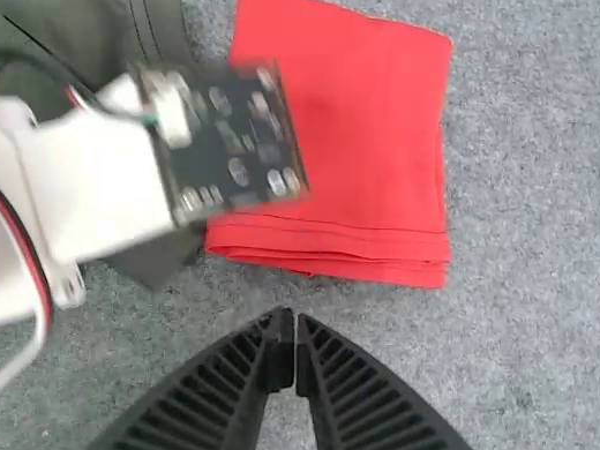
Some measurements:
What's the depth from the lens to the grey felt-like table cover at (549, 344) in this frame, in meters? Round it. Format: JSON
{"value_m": 0.36}
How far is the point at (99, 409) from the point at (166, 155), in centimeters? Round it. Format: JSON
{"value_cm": 17}
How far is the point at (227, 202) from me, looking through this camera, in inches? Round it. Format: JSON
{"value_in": 6}
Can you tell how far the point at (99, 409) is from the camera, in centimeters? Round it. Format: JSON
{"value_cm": 26}
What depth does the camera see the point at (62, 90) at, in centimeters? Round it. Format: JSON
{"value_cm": 28}
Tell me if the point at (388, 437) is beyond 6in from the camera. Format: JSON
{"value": false}
